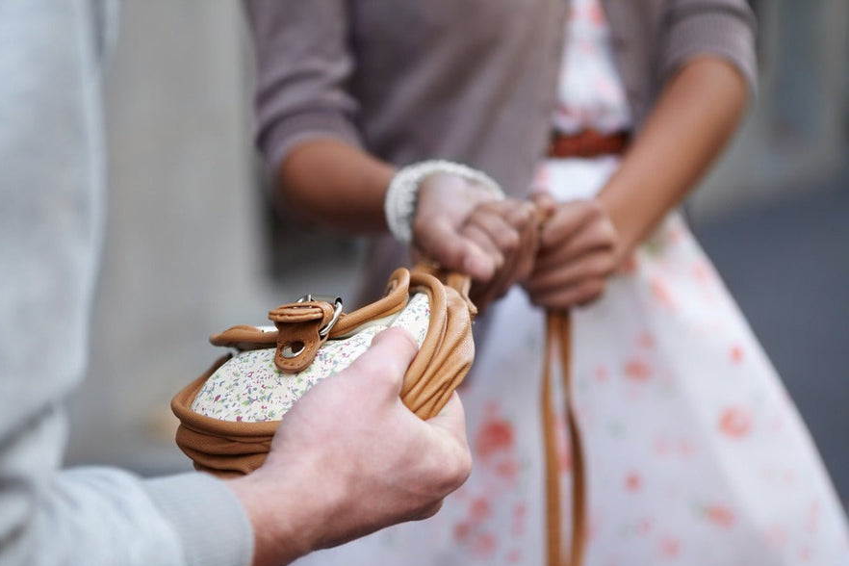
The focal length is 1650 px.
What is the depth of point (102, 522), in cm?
75.6
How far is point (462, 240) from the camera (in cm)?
105.2
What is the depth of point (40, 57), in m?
0.722
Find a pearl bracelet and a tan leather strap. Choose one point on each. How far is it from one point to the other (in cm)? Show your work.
Pearl bracelet: pixel (411, 192), depth ≈ 112.3 cm
Tan leather strap: pixel (553, 500), depth ≈ 117.2 cm
Offset across the image ≈ 23.9 cm
Depth offset = 117.2 − 112.3 = 4.9 cm
Distance = √(offset across the image² + depth offset²) = √(23.9² + 4.9²) = 24.4 cm
